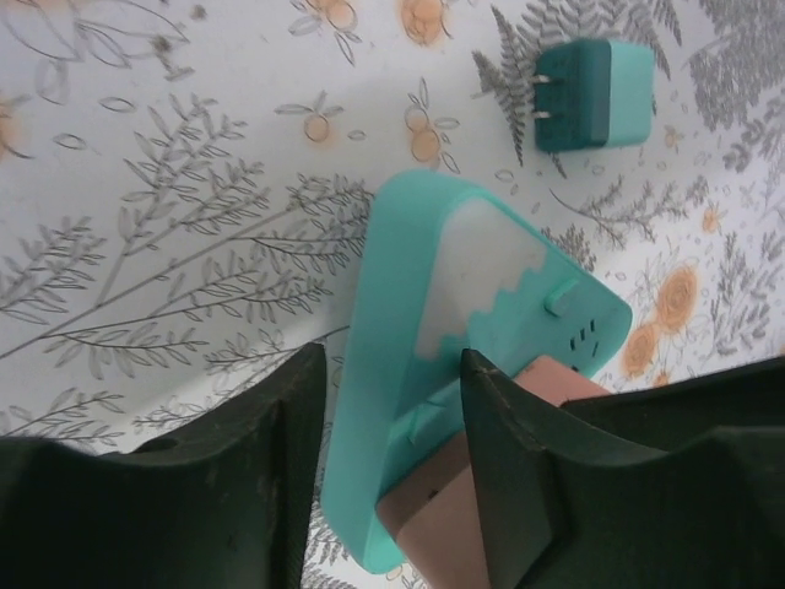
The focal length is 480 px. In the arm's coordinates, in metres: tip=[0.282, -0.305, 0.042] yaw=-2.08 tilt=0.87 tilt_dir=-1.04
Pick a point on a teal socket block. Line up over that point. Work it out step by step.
Teal socket block: at (417, 282)
Spot straight below the gripper: (391, 356)
Offset right in the picture ≈ 0.001 m
Offset up in the picture ≈ 0.023 m
Picture right, in the arm's axes = (cos(yaw), sin(yaw)) = (cos(-2.08), sin(-2.08)) = (-0.487, -0.873)
Picture up, in the arm's axes = (-sin(yaw), cos(yaw)) = (0.873, -0.487)
Move = offset right × picture right + offset up × picture up = 0.001 × (-0.487, -0.873) + 0.023 × (0.873, -0.487) = (0.020, -0.012) m
Target = tip + move = (0.282, -0.305) + (0.020, -0.012) = (0.302, -0.317) m
Length of the move = √(0.020² + (-0.012)²) = 0.023 m
Lined up to begin with (within 0.02 m)? 0.023 ≥ 0.02, so no
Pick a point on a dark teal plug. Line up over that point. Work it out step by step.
Dark teal plug: at (595, 93)
Spot straight below the gripper: (391, 356)
Offset right in the picture ≈ 0.091 m
Offset up in the picture ≈ 0.090 m
Picture right, in the arm's axes = (cos(yaw), sin(yaw)) = (cos(-2.08), sin(-2.08)) = (-0.487, -0.873)
Picture up, in the arm's axes = (-sin(yaw), cos(yaw)) = (0.873, -0.487)
Move = offset right × picture right + offset up × picture up = 0.091 × (-0.487, -0.873) + 0.090 × (0.873, -0.487) = (0.034, -0.123) m
Target = tip + move = (0.282, -0.305) + (0.034, -0.123) = (0.316, -0.428) m
Length of the move = √(0.034² + (-0.123)²) = 0.128 m
Lined up to begin with (within 0.02 m)? 0.128 ≥ 0.02, so no
